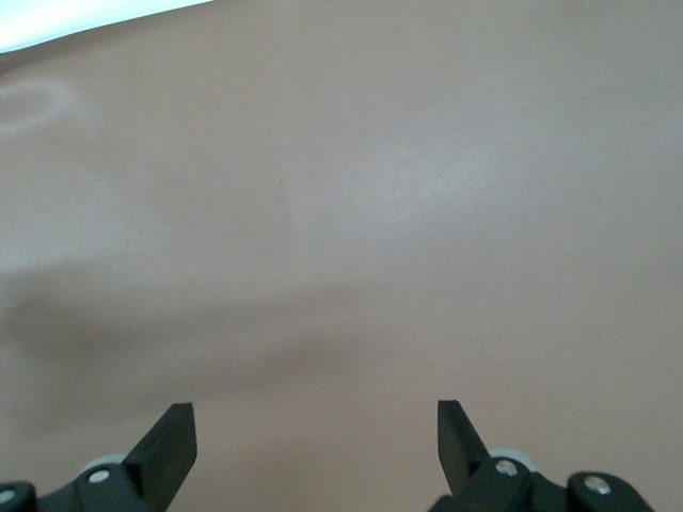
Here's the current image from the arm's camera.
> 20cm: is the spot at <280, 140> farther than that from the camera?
yep
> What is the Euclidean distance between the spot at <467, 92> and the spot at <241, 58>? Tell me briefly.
About 33.2cm apart.
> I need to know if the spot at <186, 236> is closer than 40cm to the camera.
nope
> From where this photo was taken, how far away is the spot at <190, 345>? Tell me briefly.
Roughly 63.7cm.
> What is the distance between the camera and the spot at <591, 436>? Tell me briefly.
That's 61.6cm.
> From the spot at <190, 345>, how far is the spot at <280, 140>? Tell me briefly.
Close to 34.2cm.
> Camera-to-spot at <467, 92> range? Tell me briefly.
I'd say 58.7cm.
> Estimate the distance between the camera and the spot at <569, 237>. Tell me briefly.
Around 59.6cm.
